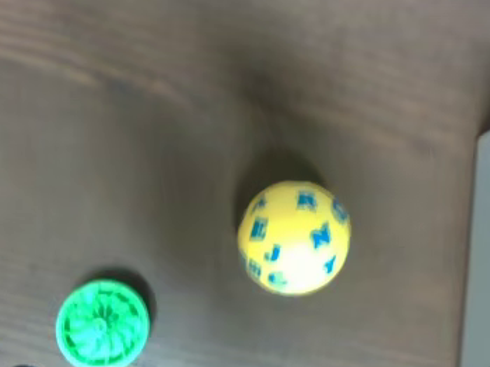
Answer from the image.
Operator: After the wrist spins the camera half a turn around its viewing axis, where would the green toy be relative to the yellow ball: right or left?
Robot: Right.
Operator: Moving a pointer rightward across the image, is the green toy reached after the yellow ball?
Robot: No.
